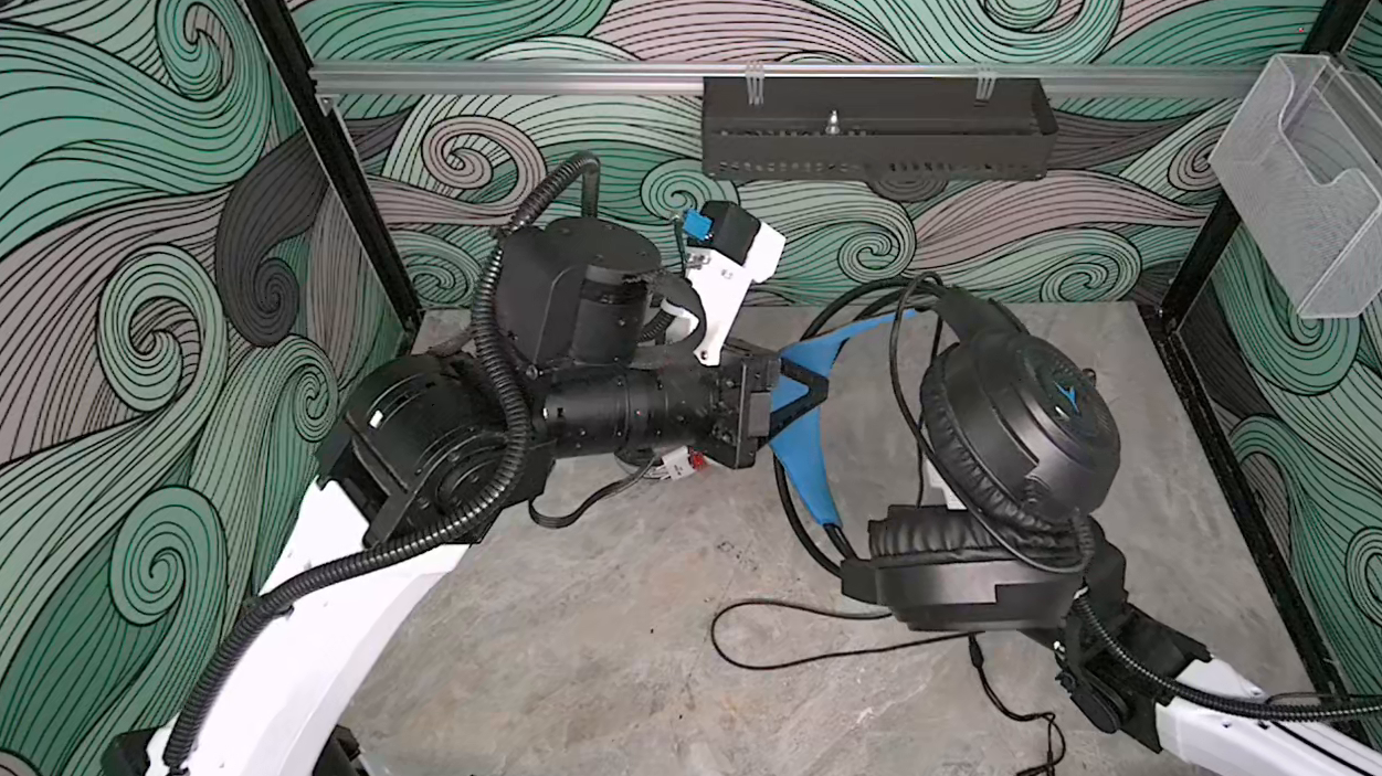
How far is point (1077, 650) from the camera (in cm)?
61.5
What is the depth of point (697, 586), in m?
0.95
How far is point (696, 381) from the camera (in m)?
0.45
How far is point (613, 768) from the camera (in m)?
0.82
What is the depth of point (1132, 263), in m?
1.24
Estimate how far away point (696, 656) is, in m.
0.90
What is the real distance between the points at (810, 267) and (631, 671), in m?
0.65
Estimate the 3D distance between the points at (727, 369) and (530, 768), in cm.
58.7
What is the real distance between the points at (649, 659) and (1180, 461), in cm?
73.8
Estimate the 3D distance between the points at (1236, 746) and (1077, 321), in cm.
81.9
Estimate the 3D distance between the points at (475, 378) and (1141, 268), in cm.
113.3
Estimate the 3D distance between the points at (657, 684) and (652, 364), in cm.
55.7
